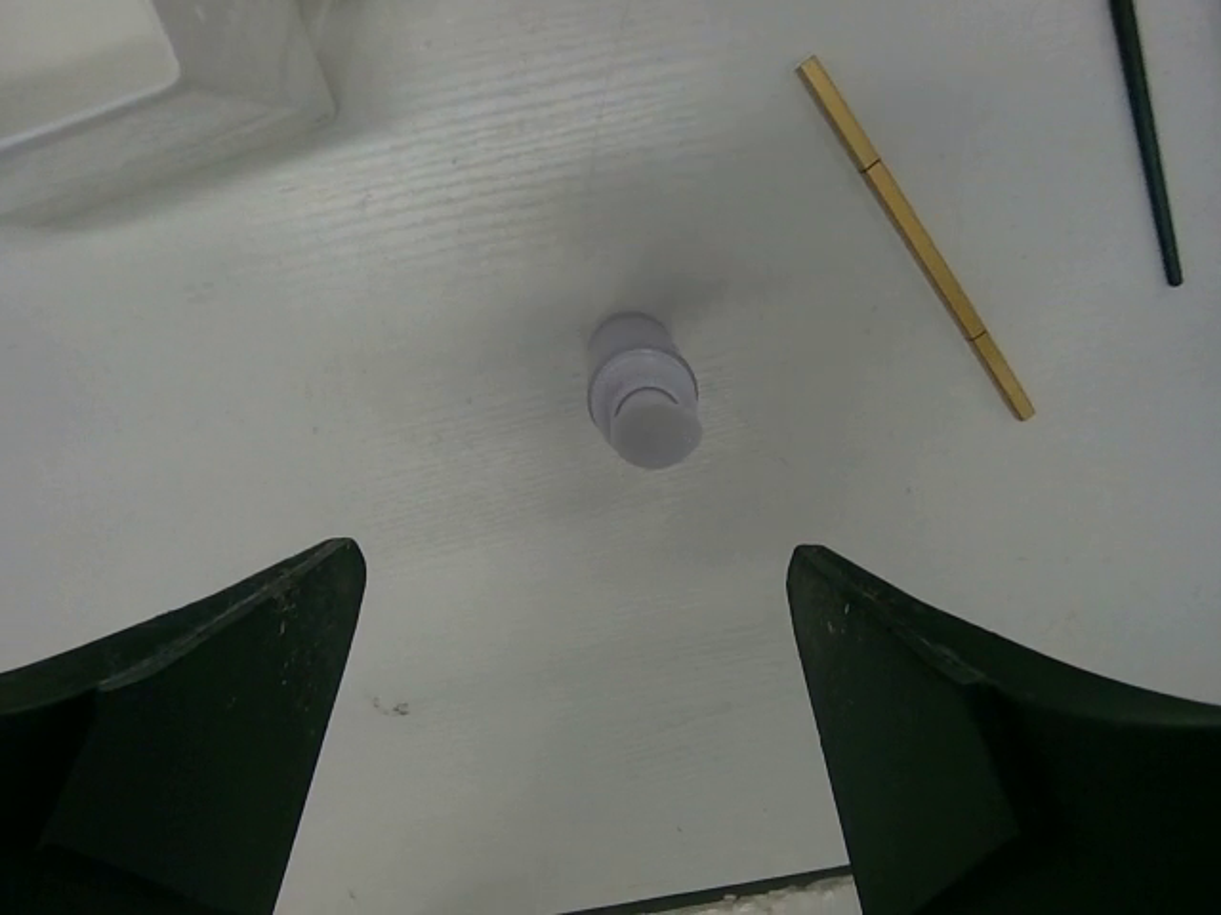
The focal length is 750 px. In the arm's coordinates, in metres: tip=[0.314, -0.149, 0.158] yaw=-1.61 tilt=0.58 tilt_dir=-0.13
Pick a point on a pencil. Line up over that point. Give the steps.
Pencil: pixel (1164, 243)
Where the gripper would land: (569, 405)
Gap right in the picture ≈ 0.209 m
Gap up in the picture ≈ 0.060 m
Picture right, in the arm's axes = (cos(yaw), sin(yaw)) = (cos(-1.61), sin(-1.61)) = (-0.039, -0.999)
Picture up, in the arm's axes = (-sin(yaw), cos(yaw)) = (0.999, -0.039)
Move = gap right × picture right + gap up × picture up = 0.209 × (-0.039, -0.999) + 0.060 × (0.999, -0.039) = (0.052, -0.211) m
Goal = tip + move = (0.314, -0.149) + (0.052, -0.211) = (0.366, -0.360) m
Distance to move = √(0.052² + (-0.211)²) = 0.217 m
Lined up before moving (within 0.02 m)? 0.217 ≥ 0.02, so no
